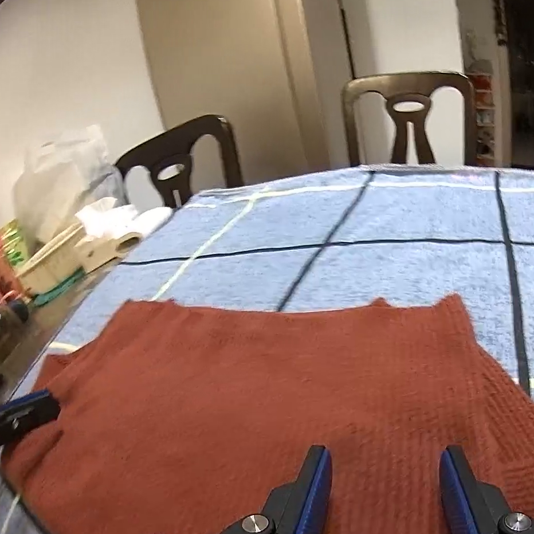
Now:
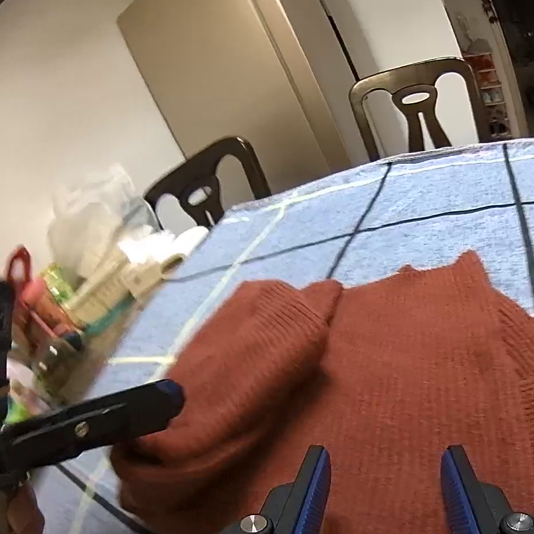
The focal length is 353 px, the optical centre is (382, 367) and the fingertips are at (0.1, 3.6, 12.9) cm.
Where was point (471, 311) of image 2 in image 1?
[452, 371]
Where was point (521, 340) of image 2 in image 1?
[504, 414]
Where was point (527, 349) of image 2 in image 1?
[510, 426]
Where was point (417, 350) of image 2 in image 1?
[389, 413]
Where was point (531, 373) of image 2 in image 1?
[513, 458]
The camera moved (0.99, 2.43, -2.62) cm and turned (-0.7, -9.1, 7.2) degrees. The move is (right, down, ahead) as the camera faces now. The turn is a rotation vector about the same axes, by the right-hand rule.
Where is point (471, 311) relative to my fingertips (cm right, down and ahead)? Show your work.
Same point in image 1: (452, 371)
Lens distortion: small
With the camera's turn undone = (452, 371) rotated by (0.7, 9.1, -7.2) degrees = (512, 354)
Shift in y = 354 − 311 = 43 px
Pixels from centre = 354 − 367 = -13 px
Depth = (focal length × move down − pixels from centre × move ahead) ÷ shift = (353 × 2.43 − (-13) × (-2.62)) ÷ 43 = (857.79 − 34.06) ÷ 43 = 823.73 ÷ 43 = 19.2 cm
Right of the camera ≈ 5.0 cm
Down from the camera ≈ -3.2 cm
Offset = (right, down, depth) − fingertips = (5.0, -3.2, 19.2) − (0.1, 3.6, 12.9) = (4.9, -6.8, 6.3) cm
Between the fingers? no
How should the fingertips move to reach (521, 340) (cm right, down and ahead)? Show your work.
Same point in image 1: (504, 414)
Lens distortion: small
With the camera's turn undone = (504, 414) rotated by (0.7, 9.1, -7.2) degrees = (576, 392)
Shift in x = 576 − 521 = 55 px
Pixels from centre = 576 − 382 = 194 px
Depth = (focal length × move right − pixels from centre × move ahead) ÷ shift = (353 × 0.99 − 194 × (-2.62)) ÷ 55 = (349.47 − (-508.28)) ÷ 55 = 857.75 ÷ 55 = 15.6 cm
Right of the camera ≈ 6.5 cm
Down from the camera ≈ -1.3 cm
Offset = (right, down, depth) − fingertips = (6.5, -1.3, 15.6) − (0.1, 3.6, 12.9) = (6.4, -4.9, 2.7) cm
Between the fingers? no
